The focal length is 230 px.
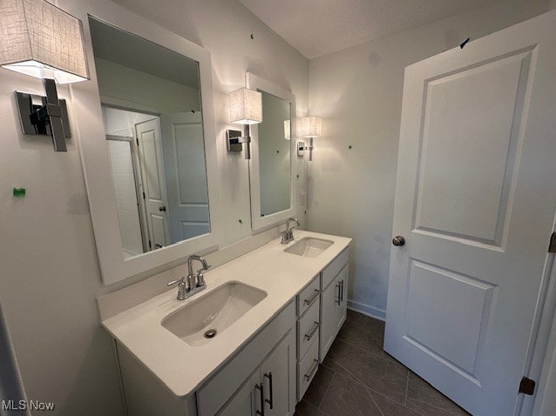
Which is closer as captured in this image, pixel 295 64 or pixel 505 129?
pixel 505 129

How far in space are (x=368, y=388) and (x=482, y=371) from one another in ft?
2.09

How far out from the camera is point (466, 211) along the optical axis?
1219 mm

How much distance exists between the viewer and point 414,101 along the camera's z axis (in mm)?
1386

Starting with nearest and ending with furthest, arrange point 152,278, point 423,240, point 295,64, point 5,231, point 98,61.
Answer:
point 5,231
point 98,61
point 152,278
point 423,240
point 295,64

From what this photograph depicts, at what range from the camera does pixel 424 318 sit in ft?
4.78

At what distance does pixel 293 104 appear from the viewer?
1.99 m

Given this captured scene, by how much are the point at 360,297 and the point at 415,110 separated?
1702 millimetres

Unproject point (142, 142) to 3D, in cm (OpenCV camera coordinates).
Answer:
(-63, -31, 105)

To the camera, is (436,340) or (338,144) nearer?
(436,340)

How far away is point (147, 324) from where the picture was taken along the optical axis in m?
0.90

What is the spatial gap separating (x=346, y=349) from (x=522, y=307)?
3.76 ft

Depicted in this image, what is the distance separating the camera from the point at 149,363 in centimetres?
72

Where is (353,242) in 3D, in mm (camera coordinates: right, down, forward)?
(727, 332, 2196)

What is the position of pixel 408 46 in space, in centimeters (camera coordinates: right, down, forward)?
(99, -123, 173)

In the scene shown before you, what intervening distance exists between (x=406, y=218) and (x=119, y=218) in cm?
159

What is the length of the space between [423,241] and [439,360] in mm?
745

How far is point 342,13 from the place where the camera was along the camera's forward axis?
1532 millimetres

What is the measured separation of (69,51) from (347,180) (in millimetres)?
1950

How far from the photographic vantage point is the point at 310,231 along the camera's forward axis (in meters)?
2.43

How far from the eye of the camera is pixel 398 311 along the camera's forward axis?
5.24 ft

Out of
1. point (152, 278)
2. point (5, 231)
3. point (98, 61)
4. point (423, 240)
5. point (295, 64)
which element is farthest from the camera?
point (295, 64)

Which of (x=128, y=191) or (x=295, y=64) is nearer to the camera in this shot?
(x=128, y=191)
